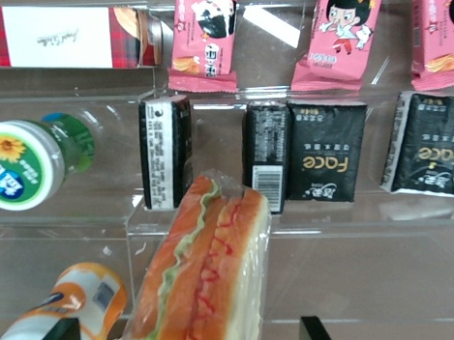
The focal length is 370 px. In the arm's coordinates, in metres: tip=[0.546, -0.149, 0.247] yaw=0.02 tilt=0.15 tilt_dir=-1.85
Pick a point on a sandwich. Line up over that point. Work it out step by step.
Sandwich: at (202, 274)
Spot straight below the gripper: (197, 302)
Gap right in the picture ~ 0.002 m
Gap up in the picture ~ 0.005 m
Picture right, in the arm's axes = (cos(yaw), sin(yaw)) = (cos(0.02), sin(0.02)) = (1.000, 0.020)
Picture up, in the arm's axes = (-sin(yaw), cos(yaw)) = (-0.020, 1.000)
Move = gap right * picture right + gap up * picture up = 0.002 * (1.000, 0.020) + 0.005 * (-0.020, 1.000) = (0.002, 0.005) m
Goal = tip + move = (0.546, -0.149) + (0.002, 0.005) = (0.548, -0.144) m
Length of the move = sqrt(0.002**2 + 0.005**2) = 0.005 m
Lined up already (within 0.02 m)? 0.005 < 0.02, so yes
